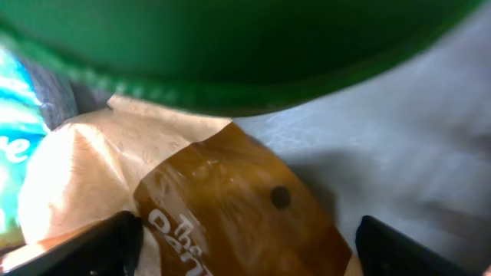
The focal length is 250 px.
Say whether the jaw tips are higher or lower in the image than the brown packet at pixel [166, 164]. Lower.
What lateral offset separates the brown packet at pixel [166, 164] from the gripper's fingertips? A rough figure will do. Left 3 cm.
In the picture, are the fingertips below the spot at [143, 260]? No.
